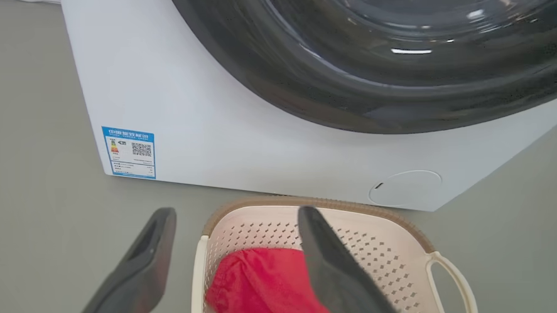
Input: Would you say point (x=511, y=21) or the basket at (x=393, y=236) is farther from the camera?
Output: the basket at (x=393, y=236)
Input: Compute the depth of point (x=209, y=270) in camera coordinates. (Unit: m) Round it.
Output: 0.38 m
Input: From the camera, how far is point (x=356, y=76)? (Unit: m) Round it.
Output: 0.32 m
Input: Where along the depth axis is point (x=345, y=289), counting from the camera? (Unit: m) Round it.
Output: 0.07 m
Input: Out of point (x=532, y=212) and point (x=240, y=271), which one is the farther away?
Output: point (x=532, y=212)
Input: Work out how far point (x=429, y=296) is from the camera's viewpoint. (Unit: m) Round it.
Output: 0.39 m
